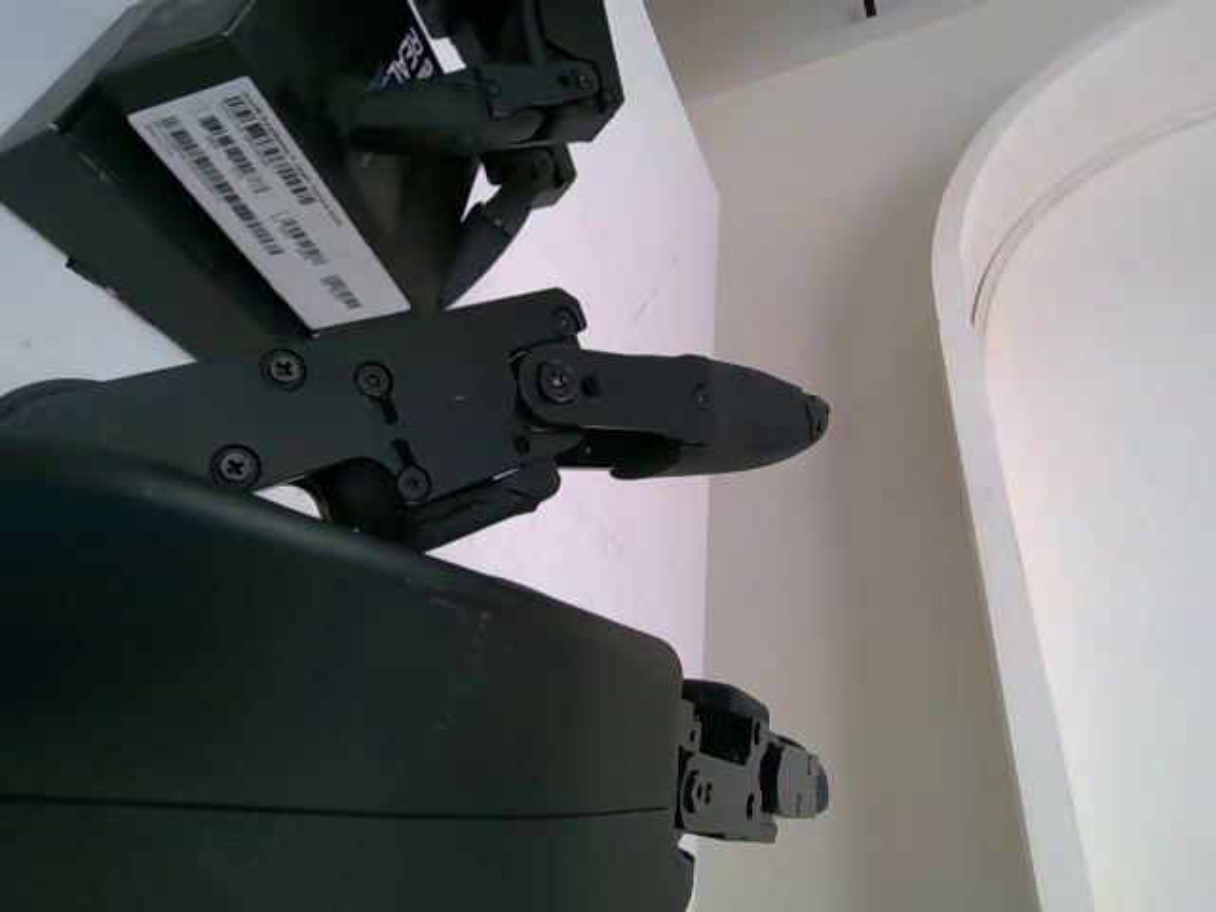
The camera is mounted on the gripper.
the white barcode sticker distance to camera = 212 mm
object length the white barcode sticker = 83 mm
